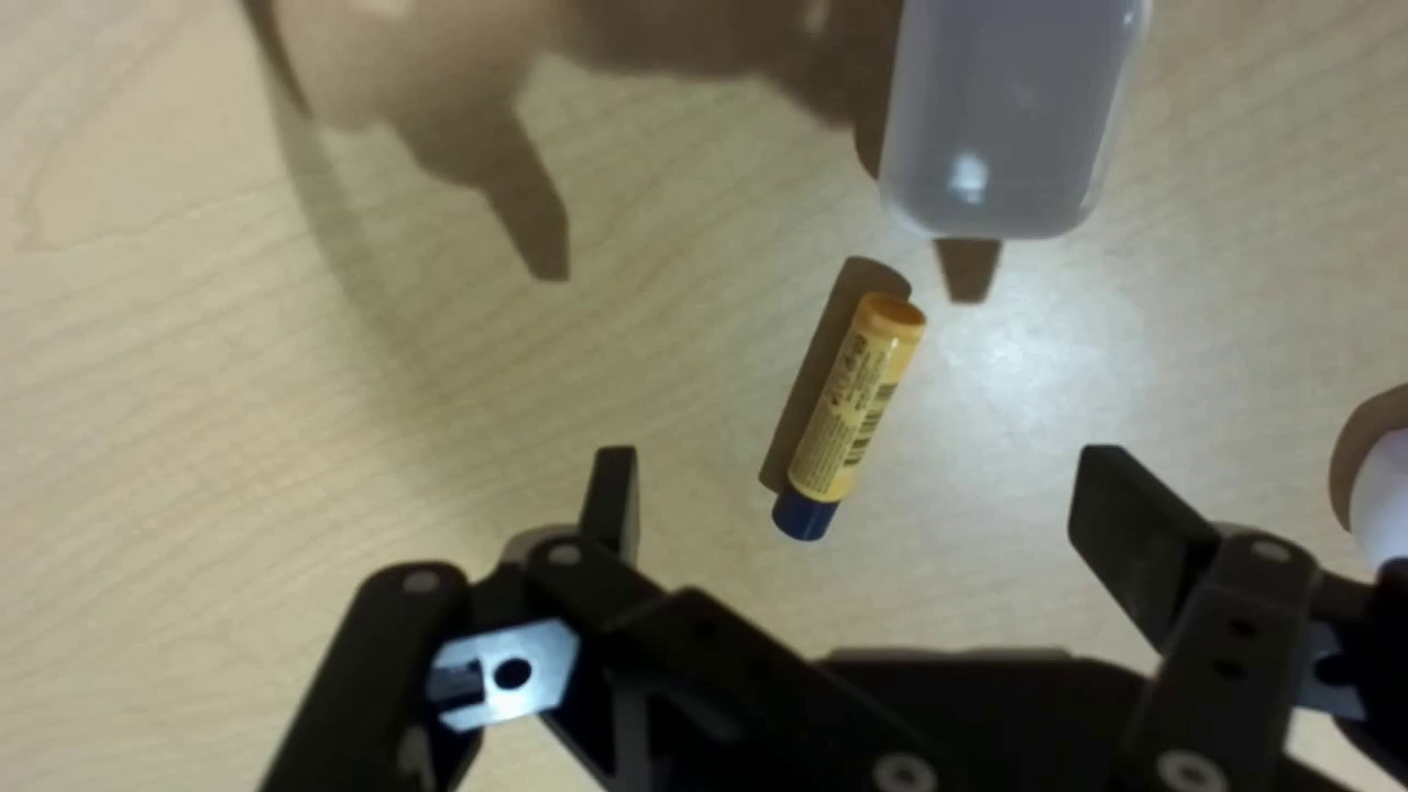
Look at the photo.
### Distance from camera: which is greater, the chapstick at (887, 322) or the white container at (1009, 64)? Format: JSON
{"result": "chapstick"}

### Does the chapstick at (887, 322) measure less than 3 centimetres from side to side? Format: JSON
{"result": true}

